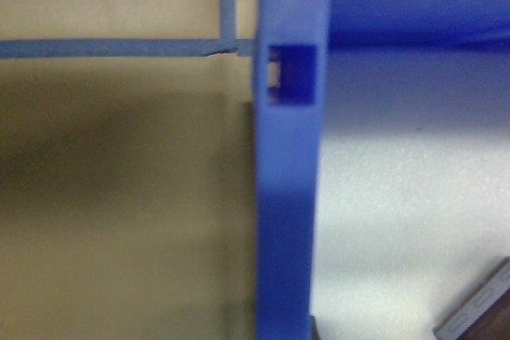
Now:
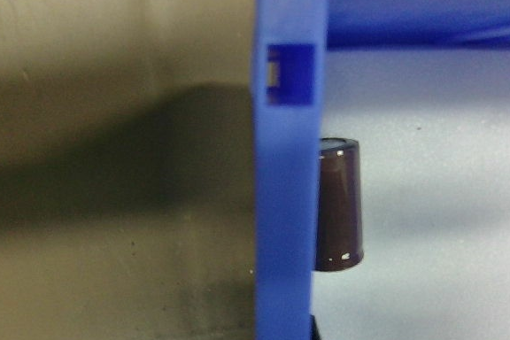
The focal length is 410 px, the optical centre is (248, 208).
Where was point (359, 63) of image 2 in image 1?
out of view
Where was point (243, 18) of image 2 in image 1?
out of view
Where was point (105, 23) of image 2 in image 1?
out of view
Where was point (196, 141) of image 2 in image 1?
out of view
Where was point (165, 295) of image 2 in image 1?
out of view
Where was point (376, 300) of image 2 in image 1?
out of view
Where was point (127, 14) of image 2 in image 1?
out of view
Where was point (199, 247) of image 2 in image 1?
out of view
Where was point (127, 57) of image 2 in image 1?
out of view
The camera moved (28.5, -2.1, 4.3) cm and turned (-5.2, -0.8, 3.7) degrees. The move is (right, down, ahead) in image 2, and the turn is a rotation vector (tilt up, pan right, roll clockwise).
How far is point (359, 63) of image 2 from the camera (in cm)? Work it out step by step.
In image 1: out of view, so can't triangulate
Depth by eye ≈ 18.9 cm
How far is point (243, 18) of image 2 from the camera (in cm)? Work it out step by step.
In image 1: out of view, so can't triangulate
Depth by eye ≈ 22.5 cm
